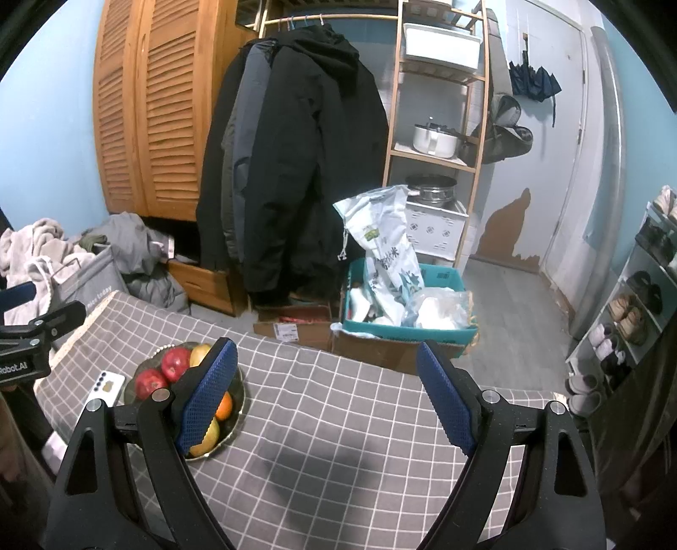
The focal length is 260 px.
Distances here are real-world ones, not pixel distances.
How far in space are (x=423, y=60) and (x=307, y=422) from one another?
955 millimetres

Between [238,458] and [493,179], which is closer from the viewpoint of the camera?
[238,458]

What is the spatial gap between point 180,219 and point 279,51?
2.187 feet

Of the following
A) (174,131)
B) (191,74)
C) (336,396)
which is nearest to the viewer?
(336,396)

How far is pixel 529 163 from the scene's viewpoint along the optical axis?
1.155m

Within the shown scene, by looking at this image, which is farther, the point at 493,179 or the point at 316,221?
the point at 493,179

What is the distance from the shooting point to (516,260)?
152.5cm

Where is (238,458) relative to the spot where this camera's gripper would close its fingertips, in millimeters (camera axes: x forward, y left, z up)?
(171, 133, -239)

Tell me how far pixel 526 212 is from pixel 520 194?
135 mm

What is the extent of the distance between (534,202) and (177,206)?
6.487 ft

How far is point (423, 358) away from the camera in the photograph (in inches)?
4.08

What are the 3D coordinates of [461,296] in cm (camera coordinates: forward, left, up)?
(56.4, -31.9, -5.4)

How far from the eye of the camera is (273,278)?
0.730m

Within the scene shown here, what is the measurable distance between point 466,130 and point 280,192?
780 millimetres

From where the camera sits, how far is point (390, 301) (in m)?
0.667

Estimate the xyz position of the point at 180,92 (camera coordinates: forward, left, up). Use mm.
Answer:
(574, 461, 566)

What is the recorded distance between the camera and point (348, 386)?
437mm

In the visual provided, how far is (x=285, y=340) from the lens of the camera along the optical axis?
0.849 m

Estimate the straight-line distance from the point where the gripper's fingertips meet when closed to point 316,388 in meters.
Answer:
0.339

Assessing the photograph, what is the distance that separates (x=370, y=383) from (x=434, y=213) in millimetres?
549

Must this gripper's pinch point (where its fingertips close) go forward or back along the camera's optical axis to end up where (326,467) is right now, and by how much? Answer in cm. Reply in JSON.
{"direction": "forward", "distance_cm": 18.8}

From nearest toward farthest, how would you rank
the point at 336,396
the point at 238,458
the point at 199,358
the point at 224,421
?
the point at 238,458 < the point at 224,421 < the point at 199,358 < the point at 336,396

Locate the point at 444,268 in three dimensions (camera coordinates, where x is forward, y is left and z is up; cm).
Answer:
(78.8, -38.0, 1.8)

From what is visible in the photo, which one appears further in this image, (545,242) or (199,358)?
(545,242)

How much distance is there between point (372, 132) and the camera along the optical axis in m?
0.767

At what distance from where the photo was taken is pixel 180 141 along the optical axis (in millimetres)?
670

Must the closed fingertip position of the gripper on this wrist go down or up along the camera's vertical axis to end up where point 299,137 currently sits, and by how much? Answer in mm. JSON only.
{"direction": "up", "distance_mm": 362}
